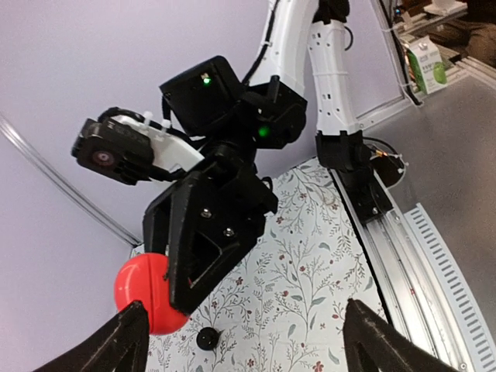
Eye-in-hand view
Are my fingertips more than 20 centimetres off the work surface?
yep
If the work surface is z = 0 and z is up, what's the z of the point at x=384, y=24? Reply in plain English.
It's 21.6 centimetres up.
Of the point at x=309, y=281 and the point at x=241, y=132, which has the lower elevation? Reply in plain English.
It's the point at x=309, y=281.
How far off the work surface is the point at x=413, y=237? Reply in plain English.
Its height is 0.0 centimetres.
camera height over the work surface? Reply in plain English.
It's 42.1 centimetres up.
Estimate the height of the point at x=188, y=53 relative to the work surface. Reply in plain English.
Its height is 37.3 centimetres.
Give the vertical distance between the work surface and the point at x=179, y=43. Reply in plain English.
Its height is 40.5 centimetres.
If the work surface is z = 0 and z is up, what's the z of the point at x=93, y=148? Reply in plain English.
It's 40.3 centimetres up.
